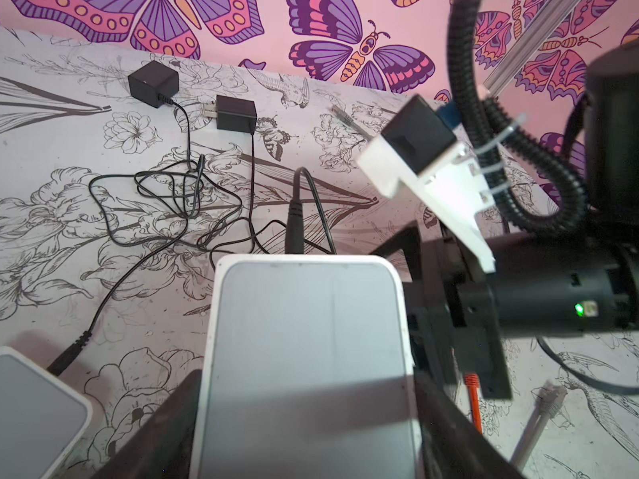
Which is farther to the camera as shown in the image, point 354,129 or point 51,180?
point 354,129

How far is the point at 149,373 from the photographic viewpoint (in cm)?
18.5

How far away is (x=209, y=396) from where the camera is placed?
8.3cm

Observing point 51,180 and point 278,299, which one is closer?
point 278,299

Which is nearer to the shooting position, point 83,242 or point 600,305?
point 600,305

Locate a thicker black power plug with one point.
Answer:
(294, 226)

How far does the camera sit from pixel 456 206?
5.37 inches

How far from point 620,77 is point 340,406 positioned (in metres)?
0.153

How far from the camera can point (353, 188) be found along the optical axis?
374mm

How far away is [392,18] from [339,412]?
0.595 m

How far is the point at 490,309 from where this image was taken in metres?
0.130

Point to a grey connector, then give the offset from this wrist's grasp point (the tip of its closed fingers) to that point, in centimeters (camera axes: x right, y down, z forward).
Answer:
(551, 399), offset (24.5, 10.6, 19.9)

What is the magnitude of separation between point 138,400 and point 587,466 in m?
0.407

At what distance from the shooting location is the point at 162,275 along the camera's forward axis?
0.729ft

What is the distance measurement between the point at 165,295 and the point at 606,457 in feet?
1.486

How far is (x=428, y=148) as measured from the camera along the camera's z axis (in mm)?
128

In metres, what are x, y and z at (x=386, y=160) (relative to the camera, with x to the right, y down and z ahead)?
(0.033, -0.038, 0.137)

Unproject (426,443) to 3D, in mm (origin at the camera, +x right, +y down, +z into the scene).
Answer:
(33, 59, 86)

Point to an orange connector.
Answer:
[472, 380]

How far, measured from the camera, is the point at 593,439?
29.9cm
